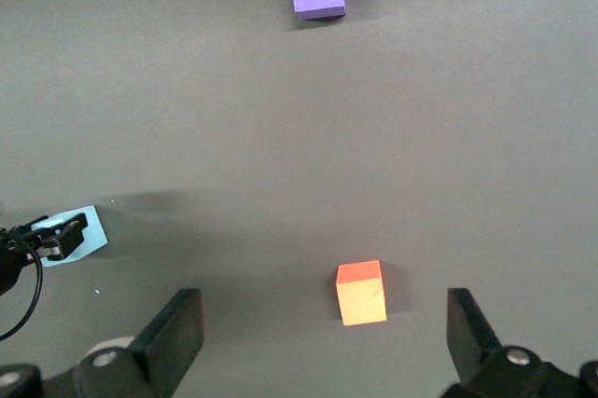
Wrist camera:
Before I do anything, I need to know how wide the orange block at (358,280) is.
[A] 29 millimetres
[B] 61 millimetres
B
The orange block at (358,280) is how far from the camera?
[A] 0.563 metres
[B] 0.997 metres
A
